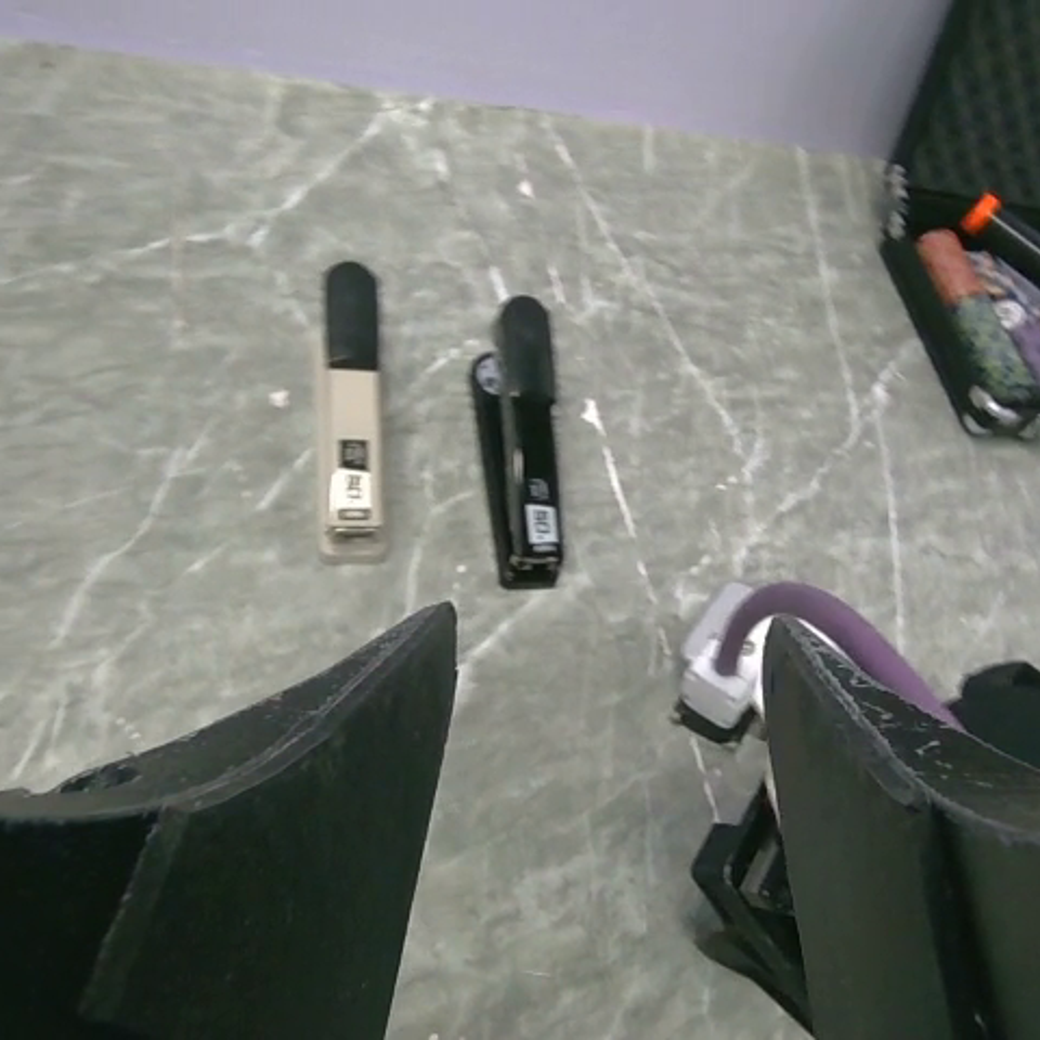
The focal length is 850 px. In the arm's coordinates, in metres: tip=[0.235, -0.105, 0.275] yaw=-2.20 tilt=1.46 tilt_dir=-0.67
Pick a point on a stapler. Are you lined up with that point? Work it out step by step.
Stapler: at (512, 378)
Going straight down, the gripper lands at: (407, 883)
Offset right in the image ≈ 0.006 m
Offset up in the image ≈ 0.236 m
Image right, in the arm's axes = (cos(yaw), sin(yaw)) = (cos(-2.20), sin(-2.20)) = (-0.589, -0.808)
Image up, in the arm's axes = (-sin(yaw), cos(yaw)) = (0.808, -0.589)
Move = offset right × image right + offset up × image up = 0.006 × (-0.589, -0.808) + 0.236 × (0.808, -0.589) = (0.187, -0.144) m
New position = tip + move = (0.235, -0.105) + (0.187, -0.144) = (0.422, -0.249) m
Length of the move = √(0.187² + (-0.144)²) = 0.236 m
Lined up (within 0.02 m)? 0.236 ≥ 0.02, so no
